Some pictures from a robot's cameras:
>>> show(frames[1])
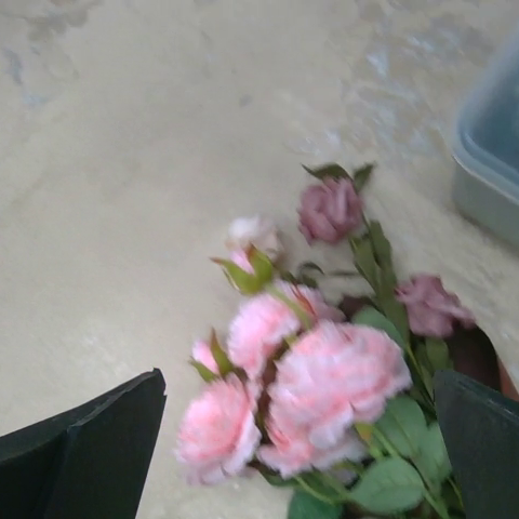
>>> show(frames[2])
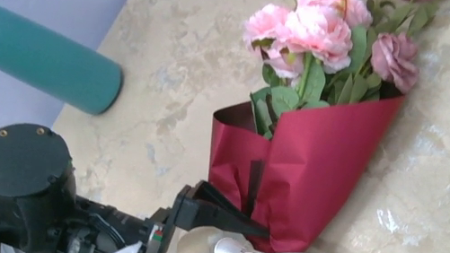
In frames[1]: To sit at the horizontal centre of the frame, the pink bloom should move left.
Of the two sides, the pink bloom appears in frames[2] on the right.
